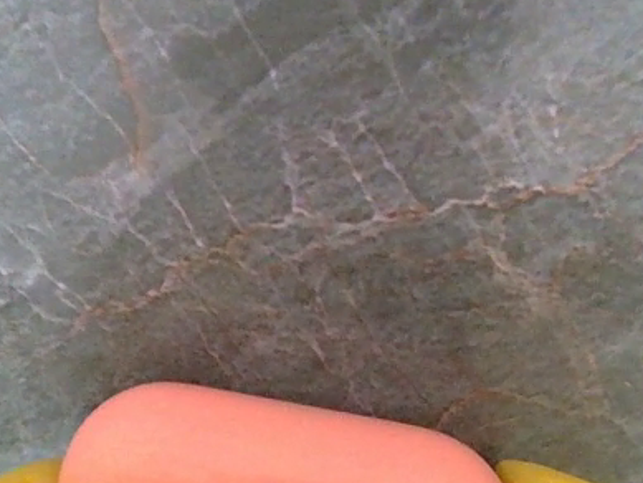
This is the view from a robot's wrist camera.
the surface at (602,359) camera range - 3.4 in
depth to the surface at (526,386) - 3.5 in
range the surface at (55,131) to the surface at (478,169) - 2.1 in
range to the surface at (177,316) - 3.5 in
